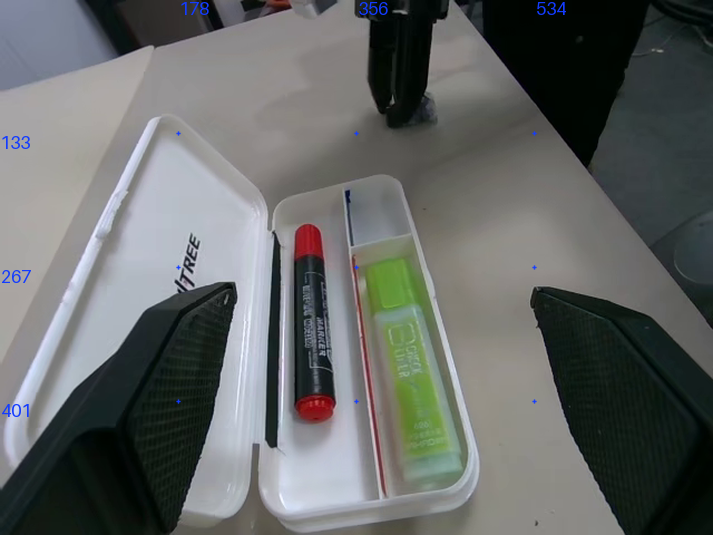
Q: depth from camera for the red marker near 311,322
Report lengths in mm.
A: 224 mm
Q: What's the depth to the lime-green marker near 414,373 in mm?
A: 201 mm
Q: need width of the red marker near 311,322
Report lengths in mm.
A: 17 mm
